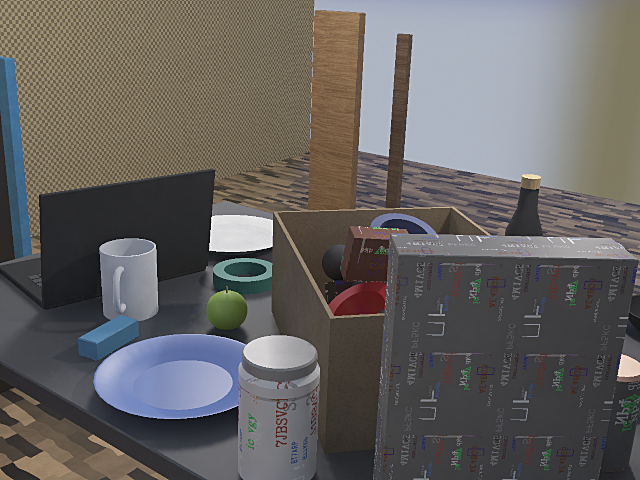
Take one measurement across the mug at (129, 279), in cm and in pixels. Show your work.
True span ≈ 8.3 cm
Edge pixels: (101, 281), (156, 278)
Apparent span = √((156 − 101)² + (281 − 278)²) = 55 px
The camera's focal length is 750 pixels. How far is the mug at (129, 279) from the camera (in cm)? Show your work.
Depth = focal length × true span ÷ apparent span = 750 × 8.3 ÷ 55 = 113.2 cm
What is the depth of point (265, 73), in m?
5.79
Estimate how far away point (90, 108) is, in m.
4.38
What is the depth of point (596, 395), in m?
0.70
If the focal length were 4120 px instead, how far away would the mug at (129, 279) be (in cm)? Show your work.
Depth = focal length × true span ÷ apparent span = 4120 × 8.3 ÷ 55 = 621.7 cm
